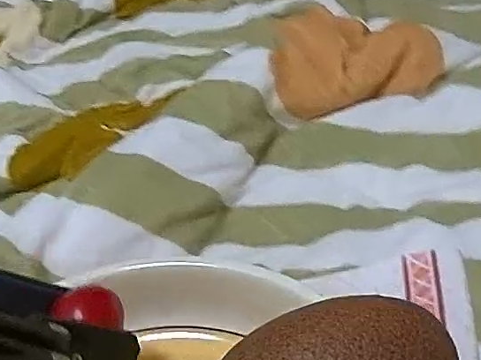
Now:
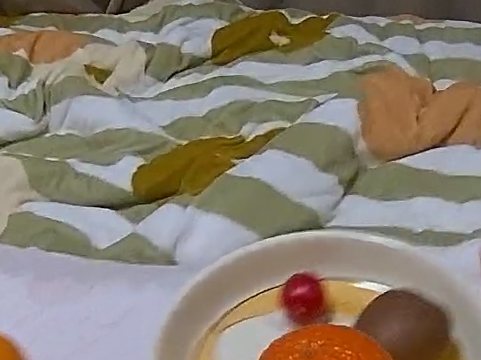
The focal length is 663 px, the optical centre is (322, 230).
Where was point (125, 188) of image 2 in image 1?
[1, 175]
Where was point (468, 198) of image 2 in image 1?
[406, 162]
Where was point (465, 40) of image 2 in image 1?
out of view
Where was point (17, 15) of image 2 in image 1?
out of view
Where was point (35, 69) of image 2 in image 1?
out of view
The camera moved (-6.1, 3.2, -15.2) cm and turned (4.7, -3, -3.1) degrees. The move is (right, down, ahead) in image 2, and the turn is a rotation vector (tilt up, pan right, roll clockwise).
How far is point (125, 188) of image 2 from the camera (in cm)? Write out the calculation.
Same point in image 1: (1, 175)
Lens distortion: too large to triangulate
Estimated depth ≈ 85.6 cm
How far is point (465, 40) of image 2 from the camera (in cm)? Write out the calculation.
Same point in image 1: out of view, so can't triangulate
Estimated depth ≈ 122.0 cm
